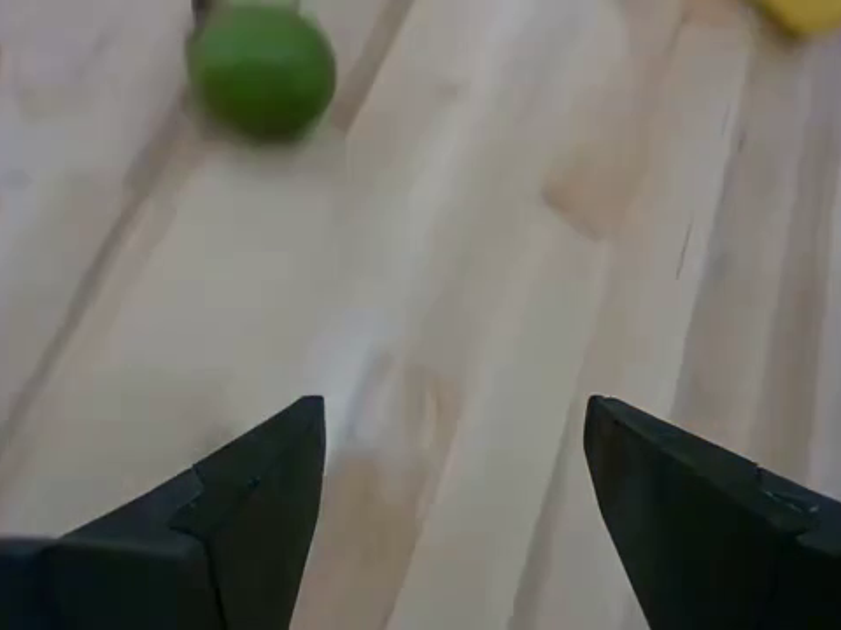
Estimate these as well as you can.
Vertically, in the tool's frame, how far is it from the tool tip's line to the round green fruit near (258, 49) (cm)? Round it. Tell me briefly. Shift 8 centimetres up to line up.
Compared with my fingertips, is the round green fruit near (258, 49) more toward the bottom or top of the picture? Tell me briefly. The round green fruit near (258, 49) is closer to the top edge than the fingertips.
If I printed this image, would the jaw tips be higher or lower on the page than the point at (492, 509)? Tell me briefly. The jaw tips are higher in the image.
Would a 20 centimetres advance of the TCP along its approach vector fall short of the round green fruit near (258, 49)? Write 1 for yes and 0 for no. 0
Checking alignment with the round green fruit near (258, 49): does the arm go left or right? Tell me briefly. Should be left.
